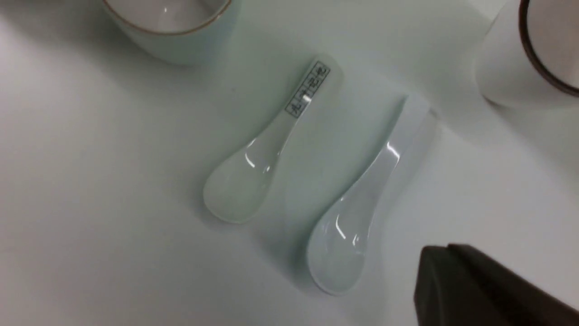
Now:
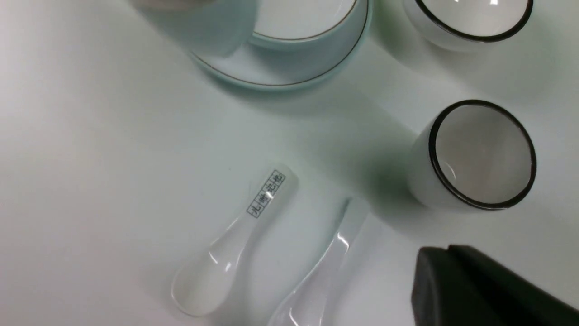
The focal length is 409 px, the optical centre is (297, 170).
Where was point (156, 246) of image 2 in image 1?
[185, 147]
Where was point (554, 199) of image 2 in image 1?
out of view
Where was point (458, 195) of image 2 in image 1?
[554, 81]
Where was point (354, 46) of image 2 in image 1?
out of view
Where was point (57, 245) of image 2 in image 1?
[77, 144]
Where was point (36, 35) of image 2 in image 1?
out of view
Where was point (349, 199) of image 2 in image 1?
[405, 97]
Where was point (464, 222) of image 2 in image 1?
[542, 125]
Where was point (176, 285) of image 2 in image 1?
[209, 190]
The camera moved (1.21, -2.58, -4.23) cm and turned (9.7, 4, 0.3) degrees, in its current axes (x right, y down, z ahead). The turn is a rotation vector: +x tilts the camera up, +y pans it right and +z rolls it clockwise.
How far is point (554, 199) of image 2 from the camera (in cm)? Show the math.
Same point in image 1: out of view, so can't triangulate
Estimated depth ~ 37.3 cm
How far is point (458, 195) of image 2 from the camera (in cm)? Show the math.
Same point in image 1: (554, 81)
Lens distortion: small
With the camera's turn undone = (554, 81) rotated by (-9.7, -4, -0.3) degrees = (511, 152)
Parallax in x = 511 - 458 = 53 px
Pixels from centre = 511 - 297 = 214 px
Depth = (focal length * move right - pixels from centre * move ahead) / parallax = (409 * 1.21 - 214 * (-4.23)) / 53 = (494.89 - (-905.22)) / 53 = 1400.11 / 53 = 26.4 cm
